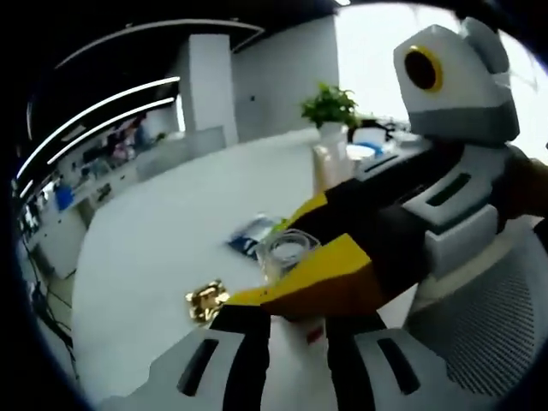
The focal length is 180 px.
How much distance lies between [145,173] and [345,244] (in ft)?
4.12

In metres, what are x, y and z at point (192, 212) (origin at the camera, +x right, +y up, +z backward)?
(-0.259, -0.005, -0.424)

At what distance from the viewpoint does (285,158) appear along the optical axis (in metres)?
0.75

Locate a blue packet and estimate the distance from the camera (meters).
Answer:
(253, 233), 0.333 meters

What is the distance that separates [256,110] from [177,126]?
119.95 inches

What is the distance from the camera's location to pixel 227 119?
2436mm

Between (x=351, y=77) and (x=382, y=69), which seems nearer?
(x=382, y=69)

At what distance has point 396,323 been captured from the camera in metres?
0.16

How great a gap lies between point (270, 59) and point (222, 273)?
314.0 cm

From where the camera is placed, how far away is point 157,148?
2.965ft

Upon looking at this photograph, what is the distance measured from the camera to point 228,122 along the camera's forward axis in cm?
246.9

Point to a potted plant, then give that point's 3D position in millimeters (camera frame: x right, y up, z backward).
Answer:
(330, 107), at (206, 556, -853)

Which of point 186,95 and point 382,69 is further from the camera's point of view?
point 186,95

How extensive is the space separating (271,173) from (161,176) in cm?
65.2

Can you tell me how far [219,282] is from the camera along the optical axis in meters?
0.24

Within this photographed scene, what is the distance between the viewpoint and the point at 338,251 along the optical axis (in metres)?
0.06

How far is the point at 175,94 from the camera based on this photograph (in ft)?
10.89

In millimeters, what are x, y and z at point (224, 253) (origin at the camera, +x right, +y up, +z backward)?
(-116, -74, -293)

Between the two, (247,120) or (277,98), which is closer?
(277,98)
